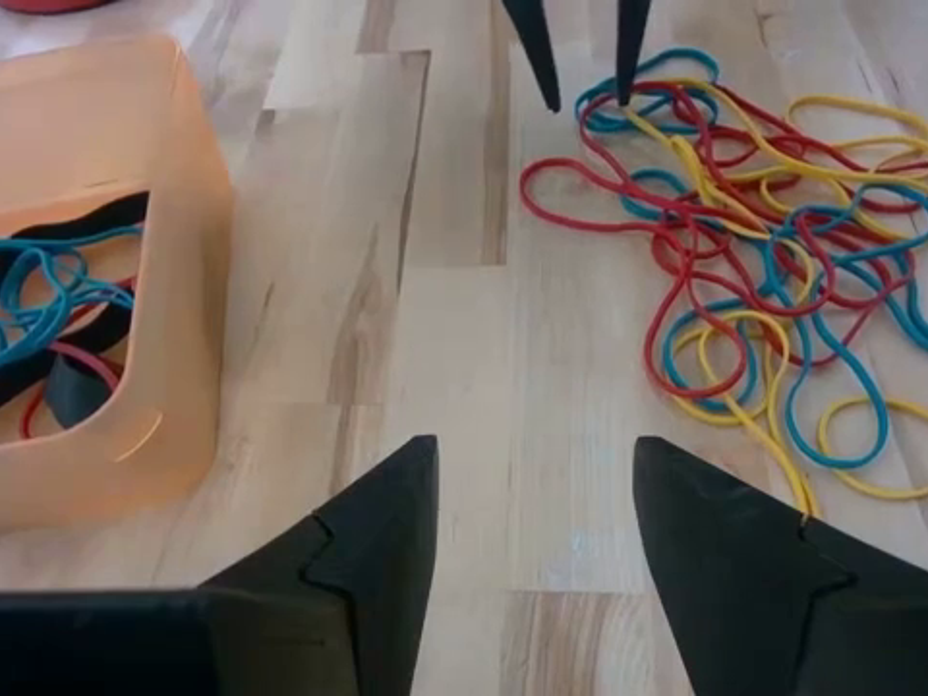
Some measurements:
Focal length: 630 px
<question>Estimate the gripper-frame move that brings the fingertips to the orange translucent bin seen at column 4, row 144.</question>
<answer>22.4 cm to the left, 4.9 cm up and 19.5 cm forward</answer>
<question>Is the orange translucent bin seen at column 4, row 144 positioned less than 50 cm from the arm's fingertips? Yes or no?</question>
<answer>yes</answer>
